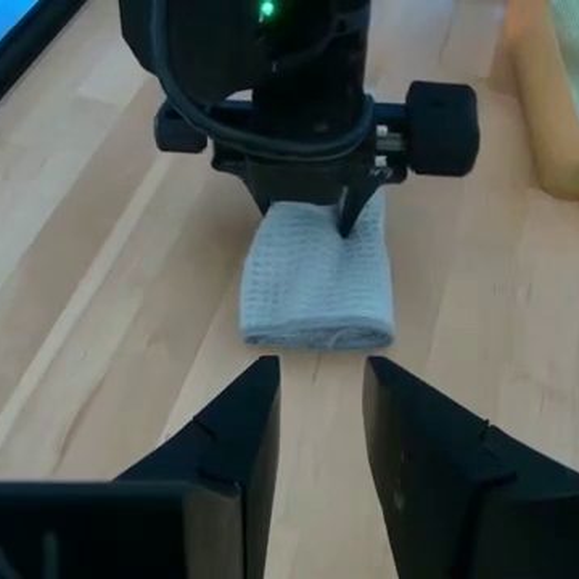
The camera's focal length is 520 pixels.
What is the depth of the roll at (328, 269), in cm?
34.0
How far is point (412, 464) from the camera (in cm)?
7.6
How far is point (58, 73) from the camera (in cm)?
44.1
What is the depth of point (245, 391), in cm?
8.6
